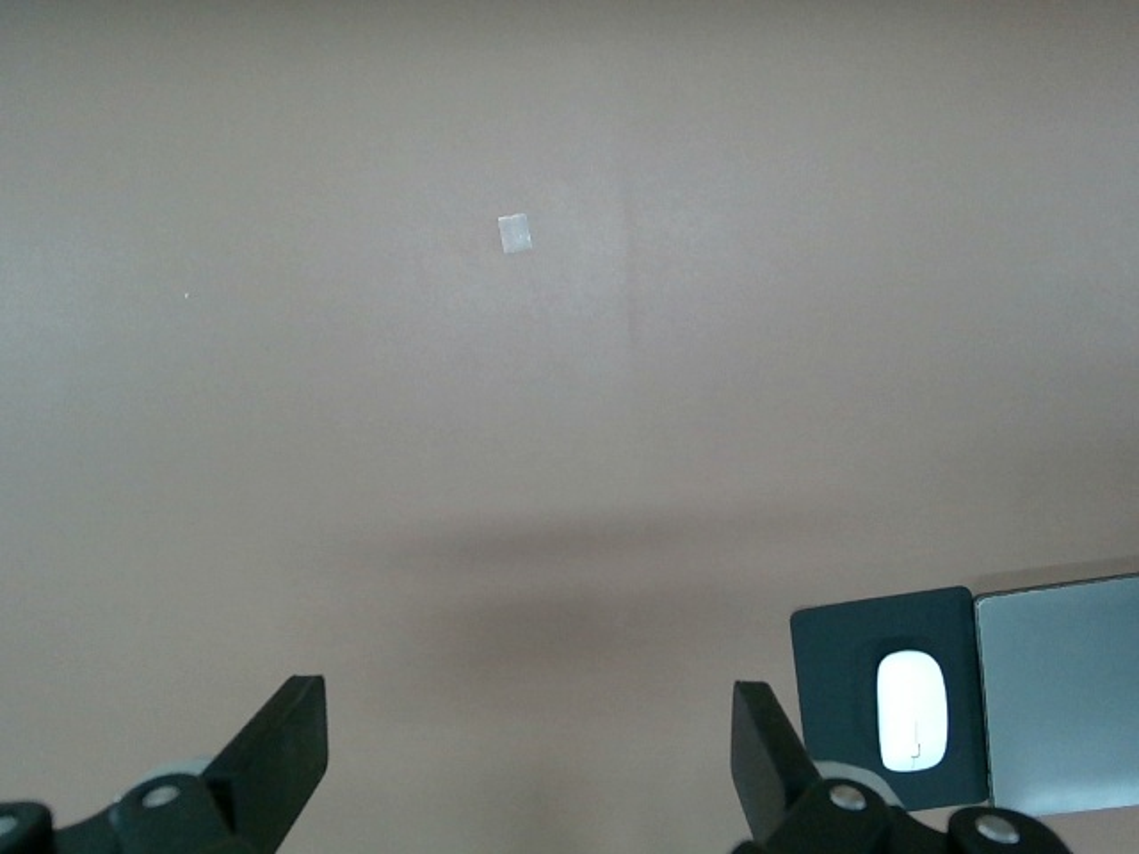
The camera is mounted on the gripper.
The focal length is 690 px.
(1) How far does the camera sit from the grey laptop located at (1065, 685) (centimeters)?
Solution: Approximately 60.8 cm
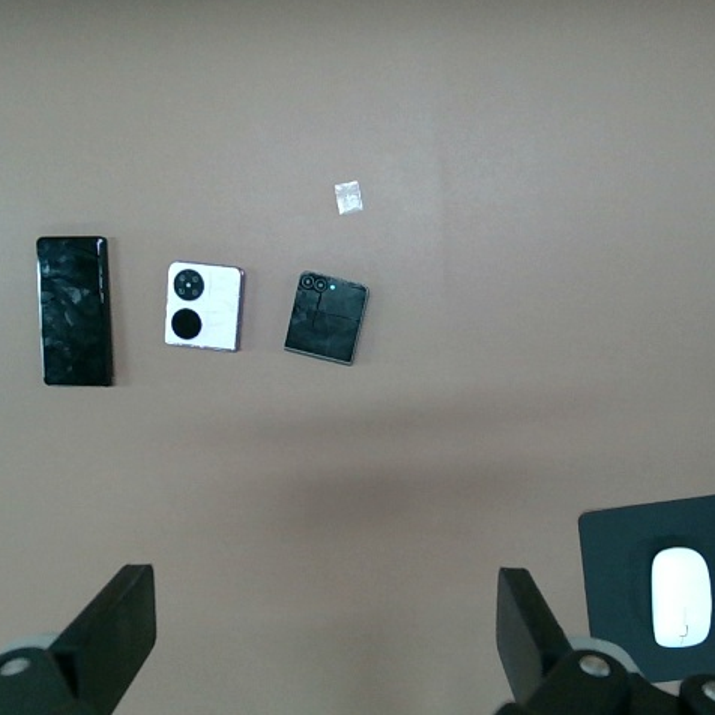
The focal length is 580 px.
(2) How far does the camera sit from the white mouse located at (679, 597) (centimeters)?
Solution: Approximately 60.9 cm
